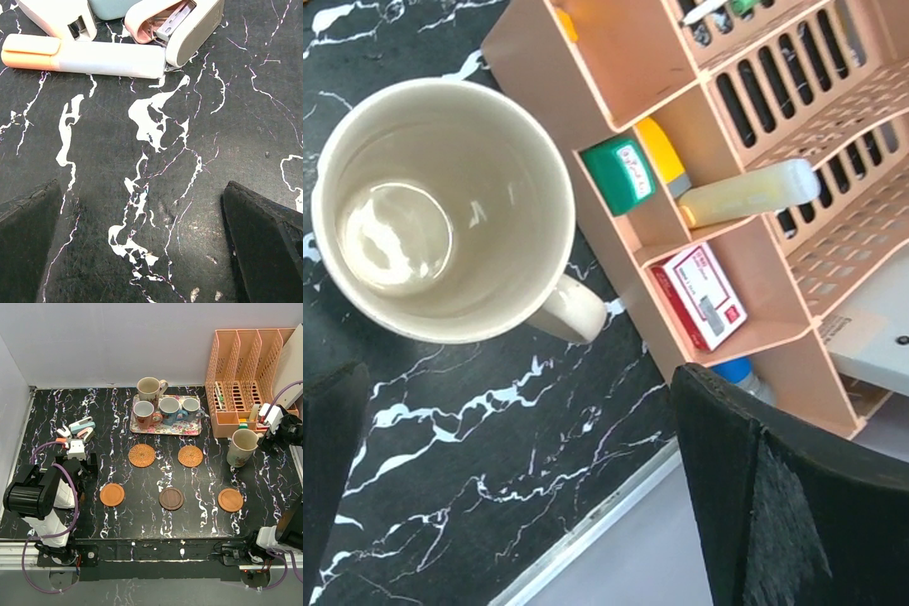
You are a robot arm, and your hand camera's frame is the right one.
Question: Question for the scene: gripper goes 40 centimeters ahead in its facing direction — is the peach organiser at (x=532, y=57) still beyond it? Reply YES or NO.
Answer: NO

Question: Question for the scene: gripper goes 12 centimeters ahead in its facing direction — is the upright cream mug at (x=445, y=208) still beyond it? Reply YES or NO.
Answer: YES

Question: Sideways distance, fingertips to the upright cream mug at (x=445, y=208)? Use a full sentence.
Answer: With respect to the gripper tips, the lateral displacement of the upright cream mug at (x=445, y=208) is 4.7 centimeters to the left.

